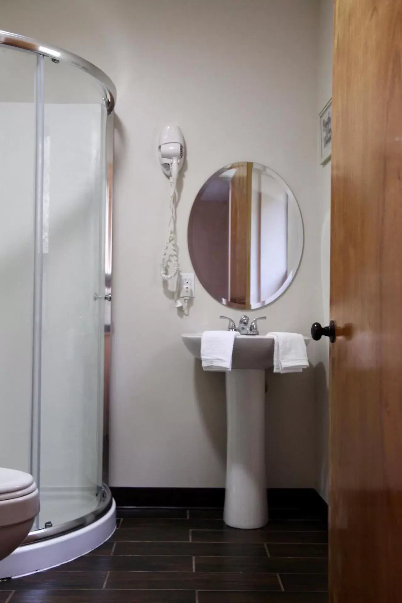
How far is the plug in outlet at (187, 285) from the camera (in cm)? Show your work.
Edge pixels: (187, 273), (187, 298)
Real size: about 12.8 cm
Apparent size = 298 - 273 = 25 px
Focal length: about 540 px
Distance from the camera = focal length * real size / apparent size = 540 * 12.8 / 25 = 276.5 cm
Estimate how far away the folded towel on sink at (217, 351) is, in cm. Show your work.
Edge pixels: (219, 330), (219, 371)
Real size: about 16.8 cm
Apparent size = 371 - 330 = 41 px
Distance from the camera = focal length * real size / apparent size = 540 * 16.8 / 41 = 221.3 cm
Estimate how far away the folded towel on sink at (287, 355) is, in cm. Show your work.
Edge pixels: (265, 335), (308, 366)
Real size: about 22.2 cm
Apparent size = sqrt((308 - 265)^2 + (366 - 335)^2) = 53 px
Distance from the camera = focal length * real size / apparent size = 540 * 22.2 / 53 = 226.2 cm
